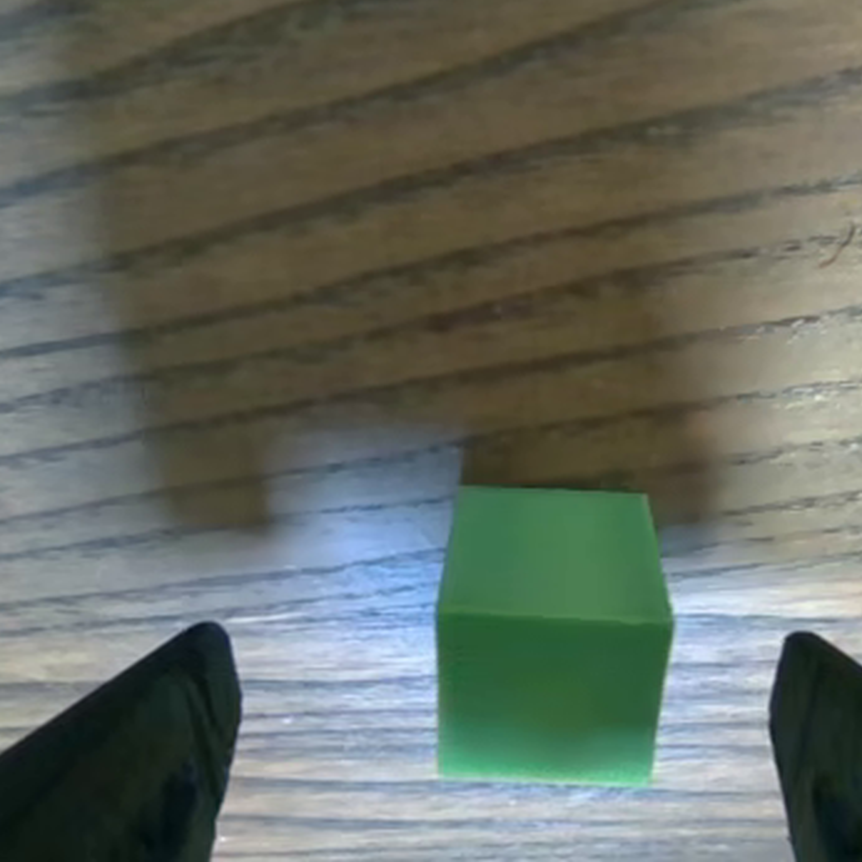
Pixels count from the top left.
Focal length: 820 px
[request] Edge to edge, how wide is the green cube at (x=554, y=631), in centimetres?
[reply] It measures about 2.6 cm.
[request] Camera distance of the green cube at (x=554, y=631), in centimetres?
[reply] It's 8.9 cm away.
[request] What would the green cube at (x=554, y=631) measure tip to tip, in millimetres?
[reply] It measures roughly 36 mm.
